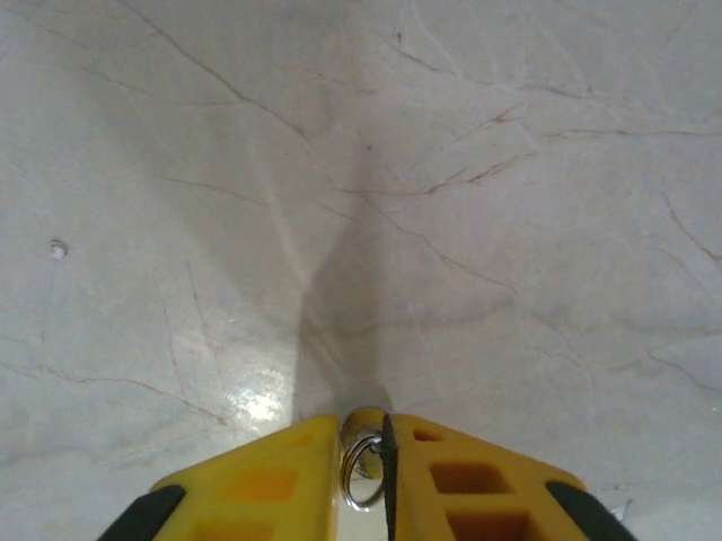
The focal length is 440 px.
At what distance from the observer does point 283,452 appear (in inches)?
2.92

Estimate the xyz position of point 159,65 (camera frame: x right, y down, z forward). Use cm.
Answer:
(-4.0, -4.2, 9.0)

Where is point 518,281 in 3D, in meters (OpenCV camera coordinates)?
(0.033, 0.002, 0.089)

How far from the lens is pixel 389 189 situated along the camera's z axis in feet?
0.293

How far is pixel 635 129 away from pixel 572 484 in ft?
0.210

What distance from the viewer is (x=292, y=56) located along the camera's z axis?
0.087 metres

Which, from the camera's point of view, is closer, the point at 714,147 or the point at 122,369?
the point at 714,147

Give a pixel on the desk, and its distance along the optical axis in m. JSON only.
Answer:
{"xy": [339, 169], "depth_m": 0.090}

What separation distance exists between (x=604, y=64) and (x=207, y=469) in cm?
9.9

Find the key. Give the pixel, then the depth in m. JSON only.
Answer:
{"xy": [362, 464], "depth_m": 0.099}

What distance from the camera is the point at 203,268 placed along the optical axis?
9.7cm

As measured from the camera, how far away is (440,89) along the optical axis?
0.085 m

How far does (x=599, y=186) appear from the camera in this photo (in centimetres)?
8.5

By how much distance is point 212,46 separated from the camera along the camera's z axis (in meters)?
0.088

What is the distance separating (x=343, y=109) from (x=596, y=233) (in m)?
0.055

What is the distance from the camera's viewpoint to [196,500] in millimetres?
61
